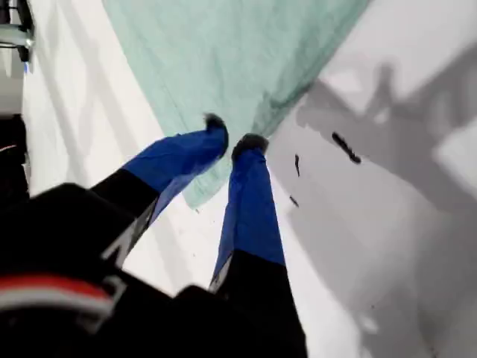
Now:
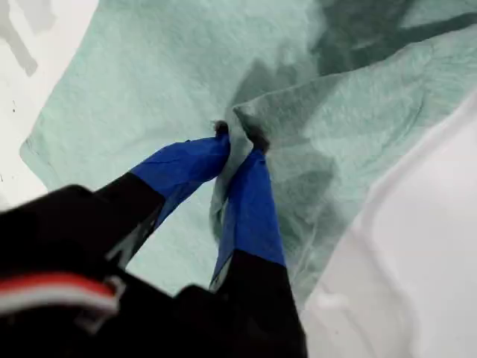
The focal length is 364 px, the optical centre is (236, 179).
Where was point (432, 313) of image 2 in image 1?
out of view
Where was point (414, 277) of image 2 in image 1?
out of view
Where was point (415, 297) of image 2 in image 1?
out of view
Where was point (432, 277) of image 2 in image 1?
out of view
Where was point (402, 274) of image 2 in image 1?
out of view
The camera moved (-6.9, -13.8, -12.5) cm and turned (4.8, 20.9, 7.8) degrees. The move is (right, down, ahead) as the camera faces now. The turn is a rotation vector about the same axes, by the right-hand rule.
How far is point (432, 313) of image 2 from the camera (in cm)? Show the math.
Match in image 1: out of view, so can't triangulate
Estimated depth ≈ 21.2 cm
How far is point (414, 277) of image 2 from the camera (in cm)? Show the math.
Match in image 1: out of view, so can't triangulate
Estimated depth ≈ 20.9 cm
